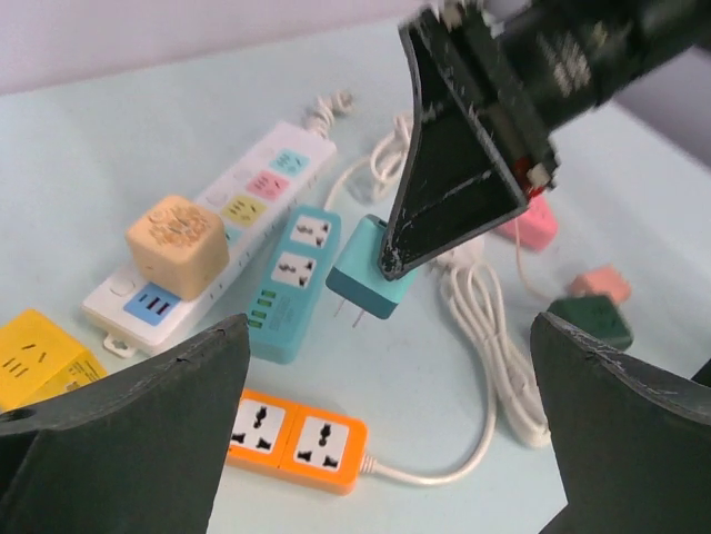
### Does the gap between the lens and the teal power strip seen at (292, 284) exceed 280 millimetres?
Yes.

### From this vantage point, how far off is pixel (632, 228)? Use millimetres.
It's 563 millimetres away.

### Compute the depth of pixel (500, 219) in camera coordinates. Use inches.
About 8.8 inches.

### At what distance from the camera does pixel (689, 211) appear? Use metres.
Pixel (689, 211) sits about 0.593 metres away.

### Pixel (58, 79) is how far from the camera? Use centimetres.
Pixel (58, 79) sits about 61.9 centimetres away.

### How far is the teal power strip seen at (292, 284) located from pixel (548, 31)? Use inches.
About 11.5 inches apart.

